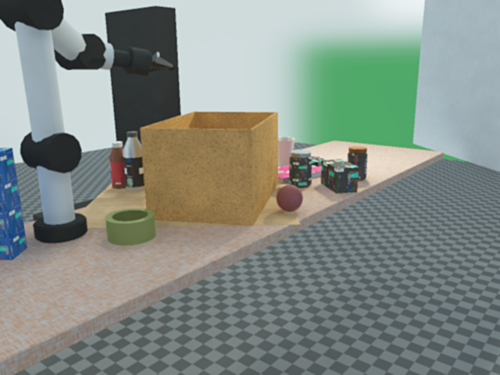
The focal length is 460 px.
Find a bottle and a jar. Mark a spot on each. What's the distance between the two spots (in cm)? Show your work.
Bottle: pixel (117, 166), depth ≈ 136.3 cm
Jar: pixel (300, 168), depth ≈ 134.7 cm
Offset across the image ≈ 54.0 cm
Depth offset = 136.3 − 134.7 = 1.6 cm
Total distance = √(offset across the image² + depth offset²) = √(54.0² + 1.6²) = 54.0 cm
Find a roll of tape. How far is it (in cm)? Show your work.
Location: (130, 229)
Edge pixels: (106, 228), (155, 225)
Apparent size = √((155 − 106)² + (228 − 225)²) = 49 px
Physical size ≈ 9.8 cm
Depth = focal length × physical size ÷ apparent size = 460 × 9.8 ÷ 49 = 92.0 cm
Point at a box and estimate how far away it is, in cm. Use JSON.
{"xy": [339, 176], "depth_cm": 129.1}
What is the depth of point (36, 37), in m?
0.875
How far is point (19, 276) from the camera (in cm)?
81.6
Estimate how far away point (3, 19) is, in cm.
88.1
